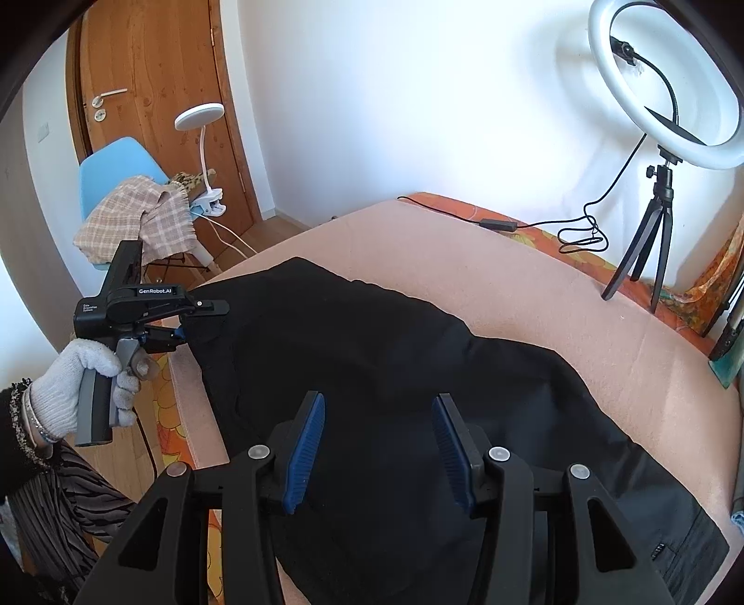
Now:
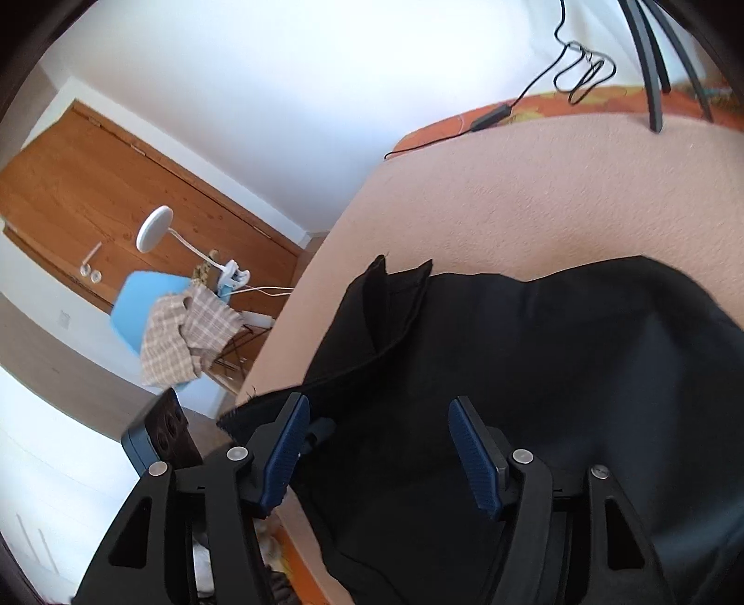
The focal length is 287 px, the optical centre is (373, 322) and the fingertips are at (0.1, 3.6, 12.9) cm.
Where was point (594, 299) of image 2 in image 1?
[514, 361]
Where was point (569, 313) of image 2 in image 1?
[496, 362]
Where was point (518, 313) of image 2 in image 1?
[463, 352]
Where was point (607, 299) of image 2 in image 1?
[521, 364]
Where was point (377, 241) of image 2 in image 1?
[368, 255]
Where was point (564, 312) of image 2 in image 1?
[493, 360]
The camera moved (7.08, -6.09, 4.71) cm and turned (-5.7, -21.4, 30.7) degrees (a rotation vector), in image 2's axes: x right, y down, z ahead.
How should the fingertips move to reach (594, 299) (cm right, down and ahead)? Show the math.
In image 1: (514, 361)
Lens distortion: noticeable, but triangulation still works here
Without the rotation = (514, 361) rotated by (5.7, 21.4, -30.7) degrees = (674, 203)
Disparity in y = 203 - 299 = -96 px
Pixels from centre = 203 - 322 = -119 px
Depth = (focal length · move down - pixels from centre · move ahead) / disparity = (287 · (-6.09) - (-119) · 4.71) / (-96) = (-1747.83 - (-560.49)) / (-96) = -1187.34 / (-96) = 12.4 cm
Right of the camera ≈ 12.3 cm
Down from the camera ≈ -1.3 cm
Offset = (right, down, depth) - fingertips = (12.3, -1.3, 12.4) - (0.1, 3.6, 12.9) = (12.2, -4.9, -0.5) cm
Would the fingertips close on that exact spot? no
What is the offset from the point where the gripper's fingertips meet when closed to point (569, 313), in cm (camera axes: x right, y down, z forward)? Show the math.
In image 1: (496, 362)
Lens distortion: noticeable, but triangulation still works here
Without the rotation = (496, 362) rotated by (5.7, 21.4, -30.7) degrees = (647, 219)
Disparity in y = 219 - 313 = -94 px
Pixels from centre = 219 - 322 = -103 px
Depth = (focal length · move down - pixels from centre · move ahead) / disparity = (287 · (-6.09) - (-103) · 4.71) / (-94) = (-1747.83 - (-485.13)) / (-94) = -1262.7 / (-94) = 13.4 cm
Right of the camera ≈ 11.0 cm
Down from the camera ≈ -0.5 cm
Offset = (right, down, depth) - fingertips = (11.0, -0.5, 13.4) - (0.1, 3.6, 12.9) = (10.9, -4.1, 0.5) cm
Would the fingertips close on that exact spot? no
